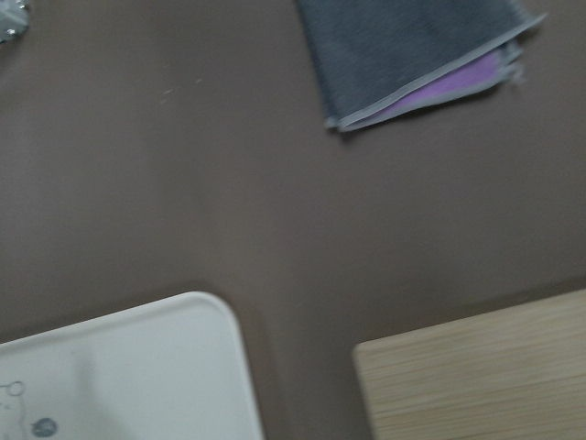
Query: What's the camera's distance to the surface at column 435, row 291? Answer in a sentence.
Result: Relative to the camera, the surface at column 435, row 291 sits at a depth of 0.274 m.
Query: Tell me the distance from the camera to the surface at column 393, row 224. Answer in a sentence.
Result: The surface at column 393, row 224 appears at a camera distance of 0.283 m.
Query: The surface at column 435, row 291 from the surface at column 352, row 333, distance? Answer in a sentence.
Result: Going straight from the surface at column 435, row 291 to the surface at column 352, row 333 covers 0.062 m.
